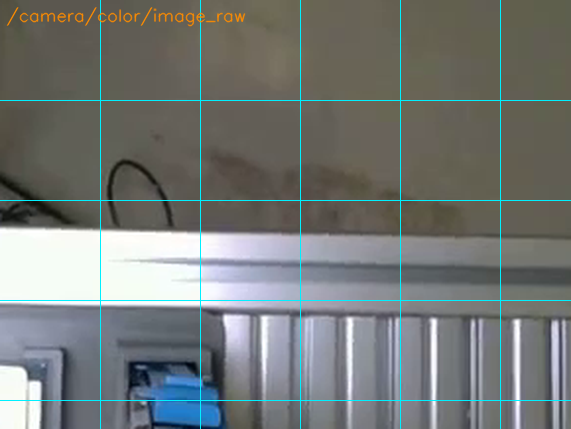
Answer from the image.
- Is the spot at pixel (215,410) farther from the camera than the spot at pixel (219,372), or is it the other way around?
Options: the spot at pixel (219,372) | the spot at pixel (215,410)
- the spot at pixel (219,372)
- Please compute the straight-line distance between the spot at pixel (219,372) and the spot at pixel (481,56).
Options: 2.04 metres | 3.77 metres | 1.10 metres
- 1.10 metres
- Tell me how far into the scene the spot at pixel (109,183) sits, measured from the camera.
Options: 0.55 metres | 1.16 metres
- 1.16 metres
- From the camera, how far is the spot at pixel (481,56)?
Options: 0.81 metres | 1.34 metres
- 1.34 metres
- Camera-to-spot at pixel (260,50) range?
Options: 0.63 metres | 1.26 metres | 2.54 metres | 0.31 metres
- 1.26 metres
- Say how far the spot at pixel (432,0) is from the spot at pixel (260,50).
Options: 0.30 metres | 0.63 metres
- 0.30 metres
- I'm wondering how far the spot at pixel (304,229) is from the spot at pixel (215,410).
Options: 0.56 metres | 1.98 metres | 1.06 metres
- 1.06 metres
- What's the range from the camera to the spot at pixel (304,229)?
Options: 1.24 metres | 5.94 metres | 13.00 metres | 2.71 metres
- 1.24 metres
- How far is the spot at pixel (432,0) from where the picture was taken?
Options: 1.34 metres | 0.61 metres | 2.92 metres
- 1.34 metres
